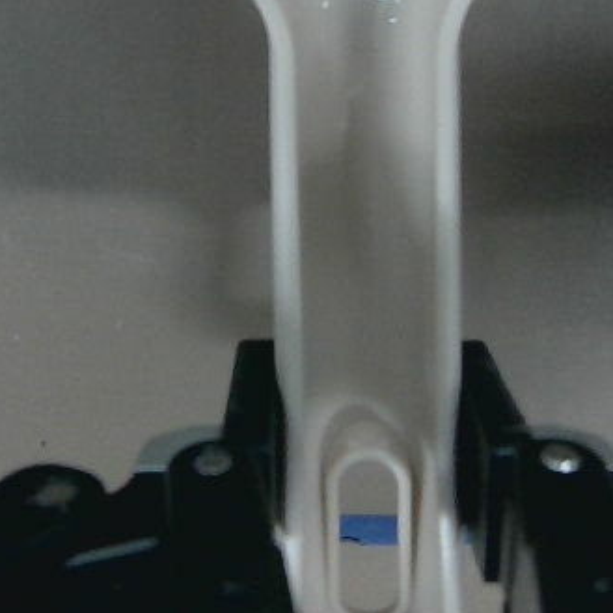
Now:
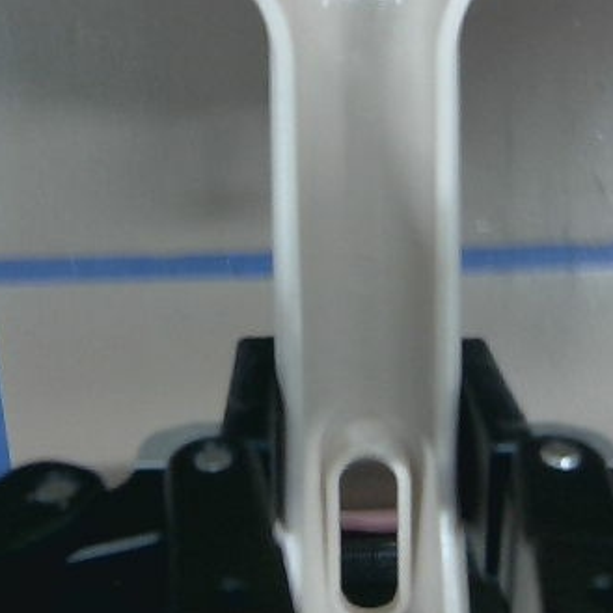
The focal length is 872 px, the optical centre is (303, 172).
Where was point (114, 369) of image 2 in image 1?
hidden
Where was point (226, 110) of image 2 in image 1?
[253, 231]
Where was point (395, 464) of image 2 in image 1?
moved
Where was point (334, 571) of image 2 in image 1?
moved
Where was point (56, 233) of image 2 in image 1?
[44, 368]
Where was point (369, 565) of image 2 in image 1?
moved
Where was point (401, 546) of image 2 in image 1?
moved
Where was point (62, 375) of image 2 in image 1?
hidden
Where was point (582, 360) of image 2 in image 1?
out of view
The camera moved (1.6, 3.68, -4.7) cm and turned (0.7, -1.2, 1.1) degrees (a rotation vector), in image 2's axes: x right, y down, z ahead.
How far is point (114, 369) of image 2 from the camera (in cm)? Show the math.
Match in image 1: hidden, so can't triangulate
Depth by eye: about 29.4 cm
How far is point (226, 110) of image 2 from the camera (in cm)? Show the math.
Match in image 1: (253, 231)
Lens distortion: small
With the camera's turn undone = (253, 231) rotated by (-0.7, 1.2, -1.1) degrees = (273, 242)
Parallax in y = 242 - 110 = 132 px
Pixels from centre = 242 - 172 = 70 px
Depth = (focal length * move down - pixels from centre * move ahead) / parallax = (872 * 3.68 - 70 * (-4.7)) / 132 = (3208.96 - (-329)) / 132 = 3537.96 / 132 = 26.8 cm
